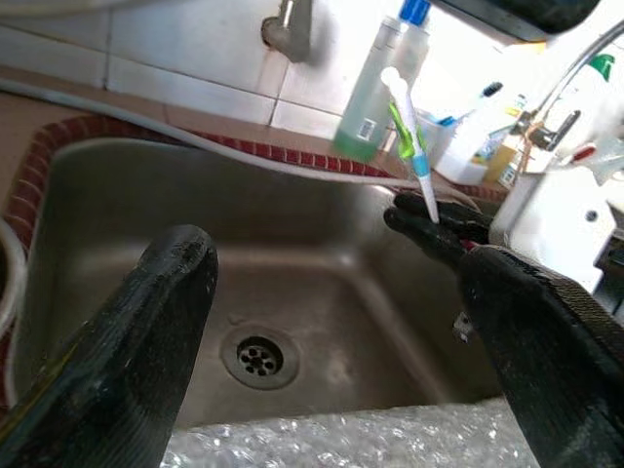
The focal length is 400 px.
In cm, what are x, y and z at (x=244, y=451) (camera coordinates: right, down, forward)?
(-2.3, 7.1, 12.8)

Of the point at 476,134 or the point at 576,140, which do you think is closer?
the point at 476,134

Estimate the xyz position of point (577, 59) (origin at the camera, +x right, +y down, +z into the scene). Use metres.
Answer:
(0.417, -0.277, 0.619)

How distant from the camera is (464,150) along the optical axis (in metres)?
0.592

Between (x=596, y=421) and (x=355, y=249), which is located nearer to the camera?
(x=596, y=421)

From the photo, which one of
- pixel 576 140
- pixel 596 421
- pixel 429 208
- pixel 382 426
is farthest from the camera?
pixel 576 140

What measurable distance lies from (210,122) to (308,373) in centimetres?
30.3

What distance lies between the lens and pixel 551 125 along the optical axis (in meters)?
0.641

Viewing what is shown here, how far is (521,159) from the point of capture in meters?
0.694

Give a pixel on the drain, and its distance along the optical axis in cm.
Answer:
(259, 358), 42.7 cm

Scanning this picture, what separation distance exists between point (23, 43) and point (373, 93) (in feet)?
1.193

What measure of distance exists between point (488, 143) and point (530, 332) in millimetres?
576

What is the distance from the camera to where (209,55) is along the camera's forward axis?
433 millimetres

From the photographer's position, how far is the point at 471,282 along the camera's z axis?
0.098m

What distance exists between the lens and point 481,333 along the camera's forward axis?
93mm

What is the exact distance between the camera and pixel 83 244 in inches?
14.50

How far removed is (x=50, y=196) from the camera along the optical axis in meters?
0.293

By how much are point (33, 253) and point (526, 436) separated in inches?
10.20
